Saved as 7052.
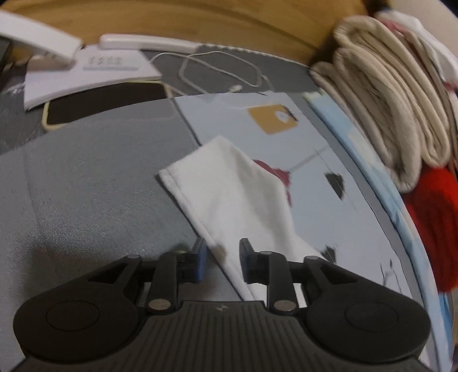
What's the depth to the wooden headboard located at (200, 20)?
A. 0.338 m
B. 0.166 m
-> A.
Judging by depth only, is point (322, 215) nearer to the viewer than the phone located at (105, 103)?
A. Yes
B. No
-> B.
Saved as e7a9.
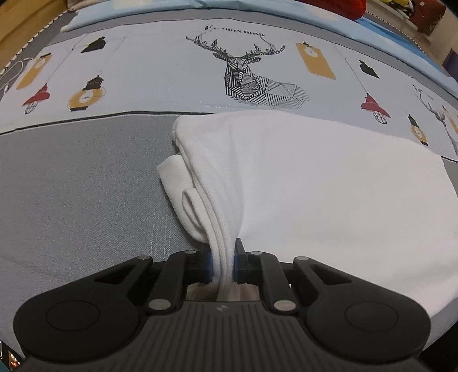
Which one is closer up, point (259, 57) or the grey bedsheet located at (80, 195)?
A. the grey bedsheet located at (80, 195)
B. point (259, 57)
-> A.
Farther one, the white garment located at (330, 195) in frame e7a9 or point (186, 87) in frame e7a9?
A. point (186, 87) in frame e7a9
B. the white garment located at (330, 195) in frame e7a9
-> A.
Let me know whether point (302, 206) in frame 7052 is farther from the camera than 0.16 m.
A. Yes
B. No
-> A.
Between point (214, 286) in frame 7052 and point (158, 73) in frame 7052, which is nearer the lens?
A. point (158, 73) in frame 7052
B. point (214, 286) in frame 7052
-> B.
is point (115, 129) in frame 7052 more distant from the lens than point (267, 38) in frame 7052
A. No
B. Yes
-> A.
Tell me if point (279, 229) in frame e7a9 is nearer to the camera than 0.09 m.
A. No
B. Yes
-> A.
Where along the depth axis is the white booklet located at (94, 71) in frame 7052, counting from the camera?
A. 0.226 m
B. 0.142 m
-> A.
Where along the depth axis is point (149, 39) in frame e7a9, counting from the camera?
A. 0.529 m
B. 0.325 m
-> B.
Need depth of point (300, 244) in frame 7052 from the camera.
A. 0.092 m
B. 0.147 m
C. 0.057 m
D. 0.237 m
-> D.
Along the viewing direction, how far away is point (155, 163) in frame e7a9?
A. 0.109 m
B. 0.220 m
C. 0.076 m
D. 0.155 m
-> B.
